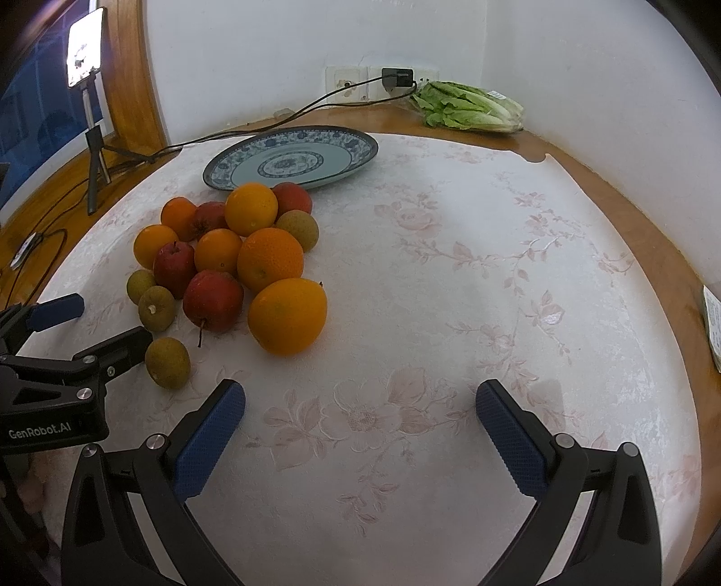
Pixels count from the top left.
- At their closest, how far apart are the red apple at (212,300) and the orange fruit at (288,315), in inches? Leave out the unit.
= 0.5
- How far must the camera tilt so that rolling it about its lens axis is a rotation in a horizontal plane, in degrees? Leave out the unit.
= 40
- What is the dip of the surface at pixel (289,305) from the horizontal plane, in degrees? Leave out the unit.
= 13
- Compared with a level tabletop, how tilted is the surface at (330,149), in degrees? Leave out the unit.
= 4
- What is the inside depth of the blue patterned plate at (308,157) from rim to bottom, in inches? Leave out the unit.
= 0.6
